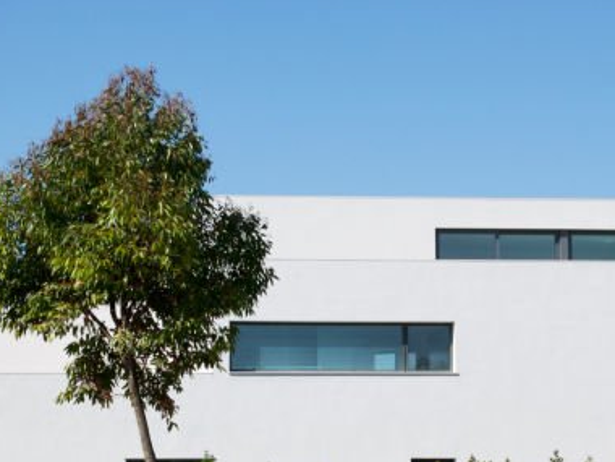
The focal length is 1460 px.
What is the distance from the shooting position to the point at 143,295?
22501 mm

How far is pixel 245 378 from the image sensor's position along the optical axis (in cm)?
3254

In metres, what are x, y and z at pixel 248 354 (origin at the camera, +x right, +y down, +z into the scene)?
(-1.34, 2.79, 33.15)

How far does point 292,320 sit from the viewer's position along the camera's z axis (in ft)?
110

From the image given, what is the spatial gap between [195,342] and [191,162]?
2784mm

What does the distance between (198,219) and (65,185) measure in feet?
6.91

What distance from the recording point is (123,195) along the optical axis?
2155cm

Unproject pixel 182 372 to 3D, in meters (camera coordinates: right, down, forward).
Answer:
(-1.98, 2.22, 23.03)

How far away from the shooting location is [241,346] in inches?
1308

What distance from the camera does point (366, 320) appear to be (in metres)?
33.6

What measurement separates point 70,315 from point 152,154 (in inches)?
108

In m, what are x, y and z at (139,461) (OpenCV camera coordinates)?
(-3.76, 5.14, 32.49)

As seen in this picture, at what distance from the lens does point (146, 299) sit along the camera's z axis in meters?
22.7

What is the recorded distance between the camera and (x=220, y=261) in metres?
23.4

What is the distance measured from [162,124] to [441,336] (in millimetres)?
12872

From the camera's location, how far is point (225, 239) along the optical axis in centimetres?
2343
